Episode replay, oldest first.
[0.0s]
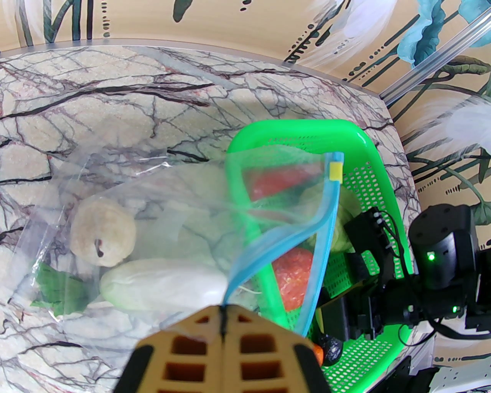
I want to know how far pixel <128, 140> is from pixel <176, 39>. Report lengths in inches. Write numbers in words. Nine inches
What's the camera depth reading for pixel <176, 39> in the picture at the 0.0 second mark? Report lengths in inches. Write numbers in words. Sixteen inches
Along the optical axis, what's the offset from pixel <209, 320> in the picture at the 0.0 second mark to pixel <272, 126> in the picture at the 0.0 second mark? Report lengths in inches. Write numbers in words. Eight inches
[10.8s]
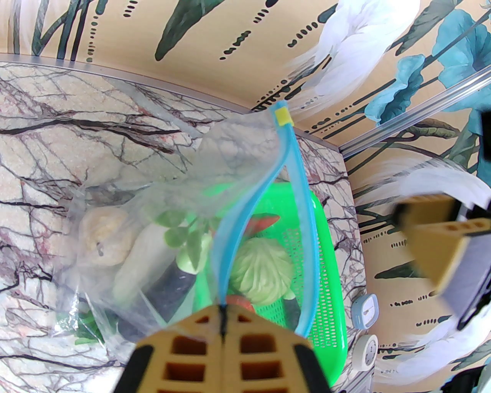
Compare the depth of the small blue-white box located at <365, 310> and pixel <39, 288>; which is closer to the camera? Pixel <39, 288>
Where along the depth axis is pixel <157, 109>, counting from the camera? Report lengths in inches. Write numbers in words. Sixteen inches
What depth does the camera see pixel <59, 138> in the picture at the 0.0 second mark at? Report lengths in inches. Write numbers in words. Eleven inches
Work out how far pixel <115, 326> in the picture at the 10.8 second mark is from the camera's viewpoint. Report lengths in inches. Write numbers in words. Nine inches
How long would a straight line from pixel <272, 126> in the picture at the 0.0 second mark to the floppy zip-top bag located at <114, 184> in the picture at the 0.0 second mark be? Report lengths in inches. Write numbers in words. Eight inches
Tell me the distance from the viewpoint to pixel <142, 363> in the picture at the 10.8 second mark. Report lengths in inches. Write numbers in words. Two inches
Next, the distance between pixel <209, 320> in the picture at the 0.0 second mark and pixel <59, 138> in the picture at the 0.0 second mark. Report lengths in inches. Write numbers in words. Twelve inches
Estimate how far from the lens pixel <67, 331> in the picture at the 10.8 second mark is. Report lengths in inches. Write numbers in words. Nine inches
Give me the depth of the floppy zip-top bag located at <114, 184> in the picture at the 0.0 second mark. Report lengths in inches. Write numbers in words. Eleven inches
